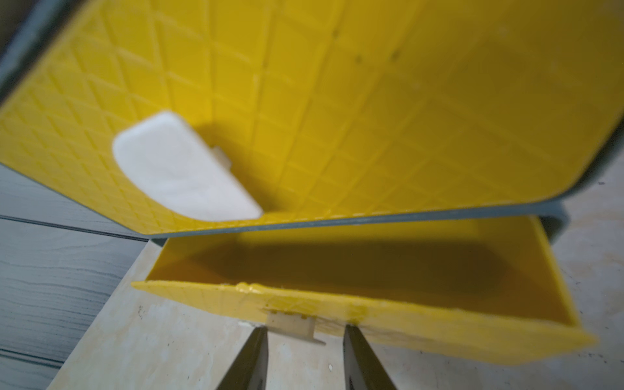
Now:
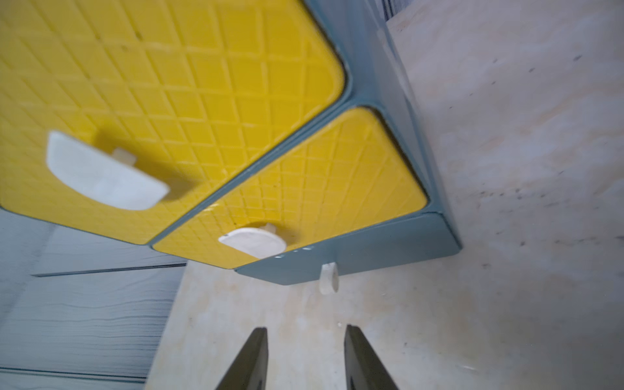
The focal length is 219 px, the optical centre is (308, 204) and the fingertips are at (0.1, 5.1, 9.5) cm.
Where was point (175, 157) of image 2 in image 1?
[284, 181]
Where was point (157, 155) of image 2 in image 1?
[263, 171]
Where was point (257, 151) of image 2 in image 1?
[390, 210]
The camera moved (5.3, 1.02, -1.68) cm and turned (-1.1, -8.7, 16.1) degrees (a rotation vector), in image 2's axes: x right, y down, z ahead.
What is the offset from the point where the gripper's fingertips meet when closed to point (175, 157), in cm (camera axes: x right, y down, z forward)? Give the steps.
Match in image 1: (284, 181)
Lens distortion: small
Without the rotation = (284, 181) rotated by (1.1, 8.7, -16.1) degrees = (311, 180)
Disparity in x = 311 - 175 = 136 px
Pixels from centre = 311 - 308 = 3 px
Depth = (focal length · move right - pixels from centre · move ahead) / disparity = (219 · 5.3 - 3 · (-1.68)) / 136 = (1160.7 - (-5.04)) / 136 = 1165.74 / 136 = 8.6 cm
Right of the camera = (x - centre x) · depth / focal length = (175 - 308) · 8.6 / 219 = -5.2 cm
Down from the camera = (y - centre y) · depth / focal length = (157 - 204) · 8.6 / 219 = -1.8 cm
From the fingertips = (right, down, depth) - fingertips = (-5.2, -1.8, 8.6) - (0.1, 5.1, 9.5) = (-5.3, -6.9, -0.9) cm
Between the fingers? no
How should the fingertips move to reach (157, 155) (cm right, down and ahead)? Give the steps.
Match in image 1: (263, 171)
Lens distortion: small
Without the rotation = (263, 171) rotated by (1.1, 8.7, -16.1) degrees = (289, 176)
Disparity in x = 289 - 157 = 132 px
Pixels from centre = 289 - 308 = -19 px
Depth = (focal length · move right - pixels from centre · move ahead) / disparity = (219 · 5.3 - (-19) · (-1.68)) / 132 = (1160.7 - 31.92) / 132 = 1128.78 / 132 = 8.6 cm
Right of the camera = (x - centre x) · depth / focal length = (157 - 308) · 8.6 / 219 = -5.9 cm
Down from the camera = (y - centre y) · depth / focal length = (155 - 204) · 8.6 / 219 = -1.9 cm
From the fingertips = (right, down, depth) - fingertips = (-5.9, -1.9, 8.6) - (0.1, 5.1, 9.5) = (-6.0, -7.0, -0.9) cm
Between the fingers? no
